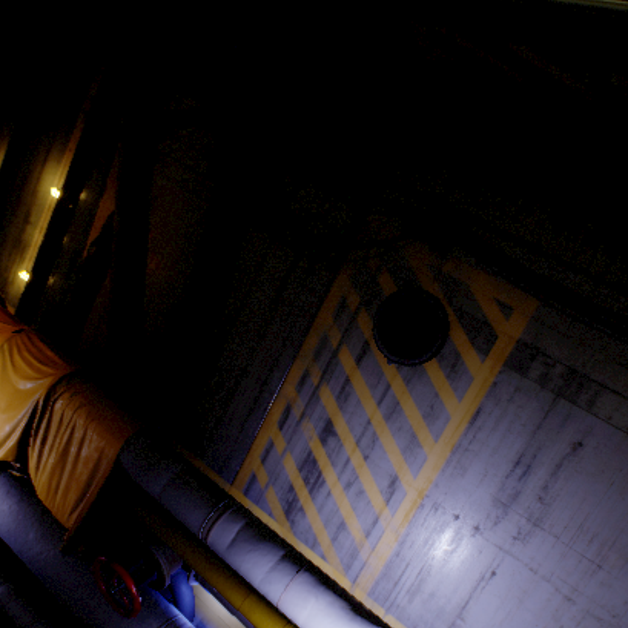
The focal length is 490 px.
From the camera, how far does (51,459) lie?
5778 millimetres

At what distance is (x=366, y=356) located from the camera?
541cm

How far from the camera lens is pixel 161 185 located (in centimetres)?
701

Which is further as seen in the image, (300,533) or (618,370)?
(300,533)

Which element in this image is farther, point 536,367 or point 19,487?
point 19,487

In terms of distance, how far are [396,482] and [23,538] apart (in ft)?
14.5

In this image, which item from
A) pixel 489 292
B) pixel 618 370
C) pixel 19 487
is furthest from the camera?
pixel 19 487

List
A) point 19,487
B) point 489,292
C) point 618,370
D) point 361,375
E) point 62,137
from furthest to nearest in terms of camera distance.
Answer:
1. point 62,137
2. point 19,487
3. point 361,375
4. point 489,292
5. point 618,370

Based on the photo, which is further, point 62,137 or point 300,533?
point 62,137

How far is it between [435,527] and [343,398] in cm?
169

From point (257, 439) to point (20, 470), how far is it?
3079 mm

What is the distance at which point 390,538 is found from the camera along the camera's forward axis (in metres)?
5.08

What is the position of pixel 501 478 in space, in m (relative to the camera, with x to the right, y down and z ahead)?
(1.88, 1.65, 4.62)

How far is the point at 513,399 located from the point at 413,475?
4.32ft

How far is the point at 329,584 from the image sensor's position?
4302 mm

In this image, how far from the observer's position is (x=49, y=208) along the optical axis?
803 centimetres

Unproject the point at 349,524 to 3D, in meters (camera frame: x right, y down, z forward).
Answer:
(0.42, 2.38, 5.31)

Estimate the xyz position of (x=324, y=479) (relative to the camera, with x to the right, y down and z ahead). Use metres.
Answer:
(0.15, 1.93, 5.50)

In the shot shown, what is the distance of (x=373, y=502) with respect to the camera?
520 cm

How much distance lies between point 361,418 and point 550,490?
6.72ft

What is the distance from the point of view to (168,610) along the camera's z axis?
5.34 m

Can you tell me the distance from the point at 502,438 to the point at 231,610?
11.2 ft

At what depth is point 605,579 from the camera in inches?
161
